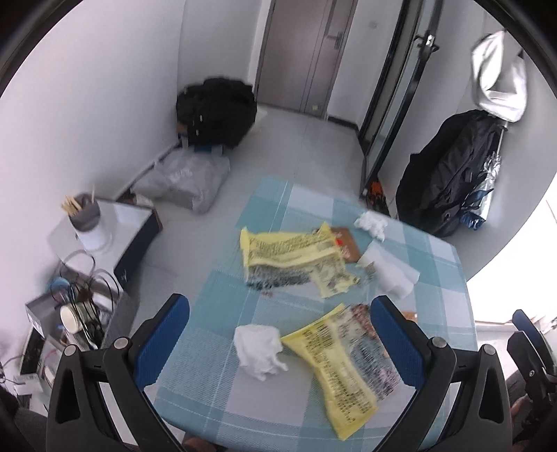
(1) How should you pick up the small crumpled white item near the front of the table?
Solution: Pinch it gently from above
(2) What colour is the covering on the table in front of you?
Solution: Light blue
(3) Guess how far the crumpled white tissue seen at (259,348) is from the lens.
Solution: Depth: 170 mm.
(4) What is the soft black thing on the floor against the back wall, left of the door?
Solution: It looks like a black bag or backpack.
